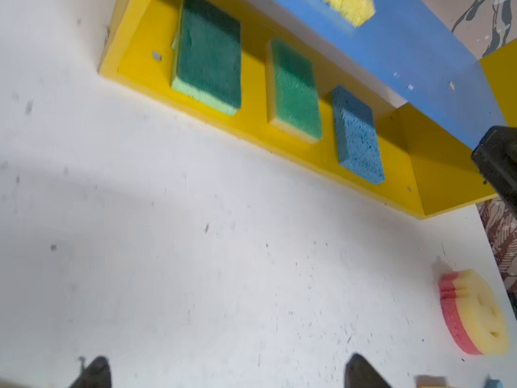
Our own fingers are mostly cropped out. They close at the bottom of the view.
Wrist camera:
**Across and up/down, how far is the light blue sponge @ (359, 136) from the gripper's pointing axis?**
right: 18.0 centimeters; down: 5.7 centimeters

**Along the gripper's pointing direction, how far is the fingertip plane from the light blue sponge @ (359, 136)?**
about 35.7 centimeters

